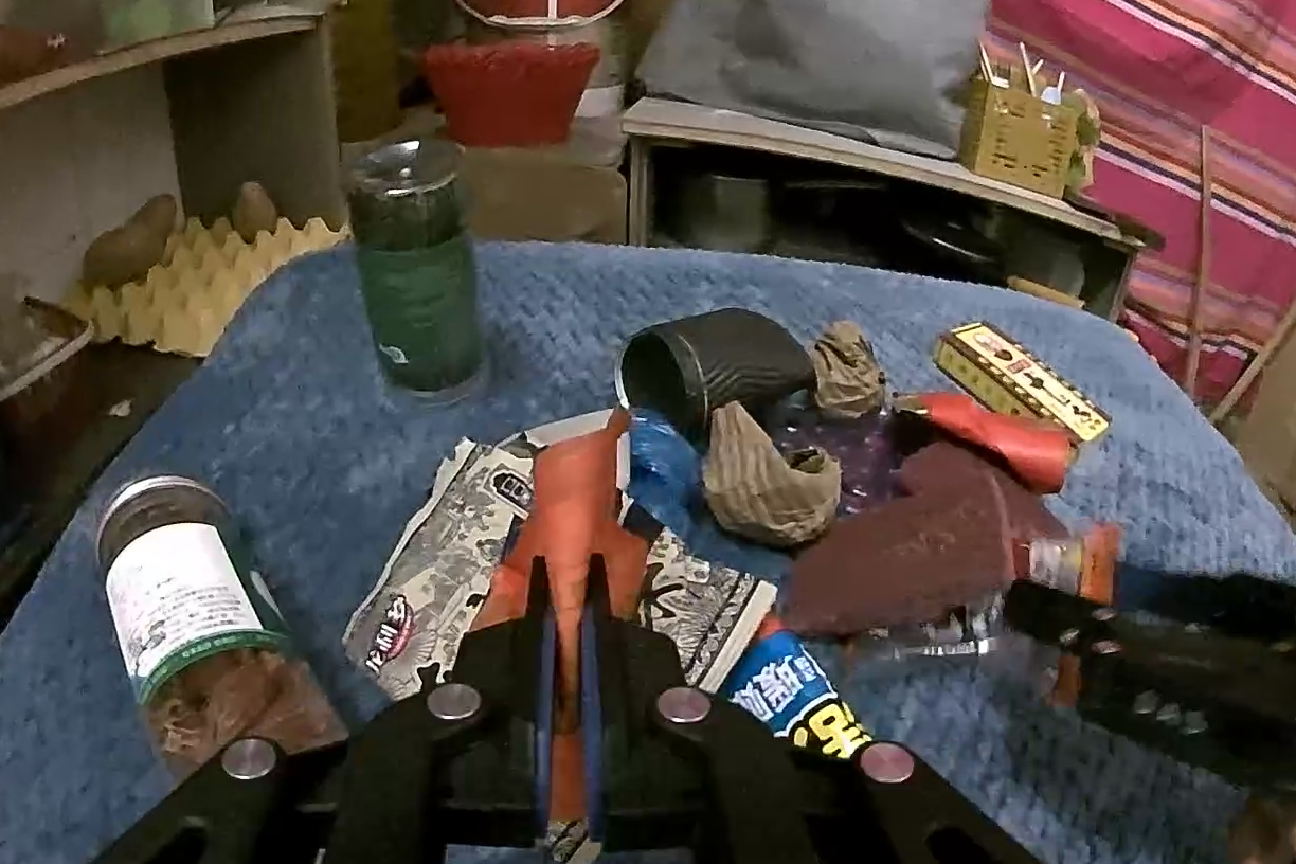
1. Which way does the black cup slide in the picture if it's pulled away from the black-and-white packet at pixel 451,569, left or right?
right
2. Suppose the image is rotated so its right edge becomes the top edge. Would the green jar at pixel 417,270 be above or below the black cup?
below
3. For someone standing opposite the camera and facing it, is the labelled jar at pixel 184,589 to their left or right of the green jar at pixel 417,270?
right
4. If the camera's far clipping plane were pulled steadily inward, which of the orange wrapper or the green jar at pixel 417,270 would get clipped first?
the green jar
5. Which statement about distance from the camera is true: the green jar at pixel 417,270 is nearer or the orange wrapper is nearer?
the orange wrapper is nearer
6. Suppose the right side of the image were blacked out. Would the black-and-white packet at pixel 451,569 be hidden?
no
